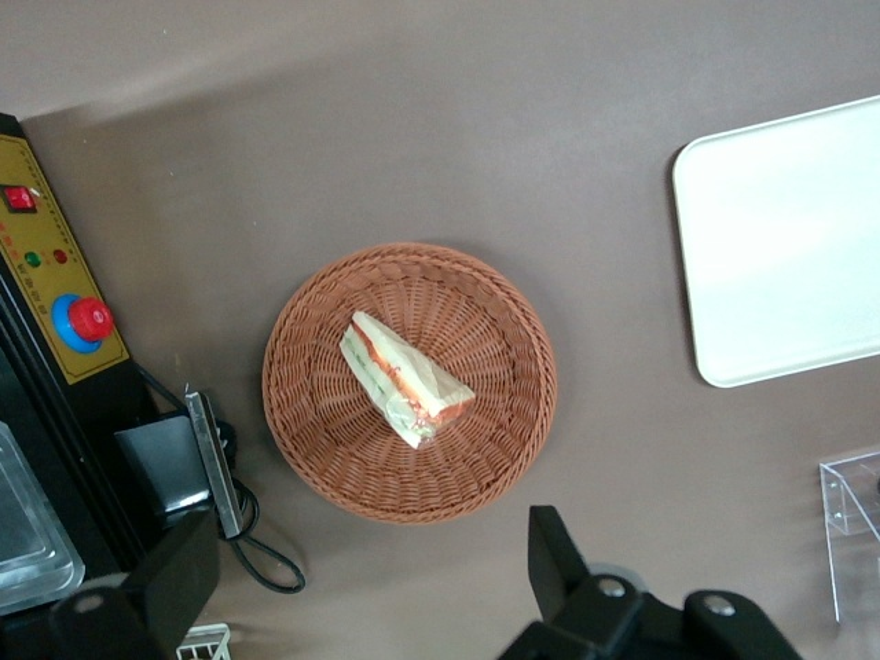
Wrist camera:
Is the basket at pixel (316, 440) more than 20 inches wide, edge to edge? Nope.
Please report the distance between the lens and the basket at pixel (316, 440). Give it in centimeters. 57.4 centimeters.
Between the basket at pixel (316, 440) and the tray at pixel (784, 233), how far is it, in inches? 21.2 inches.
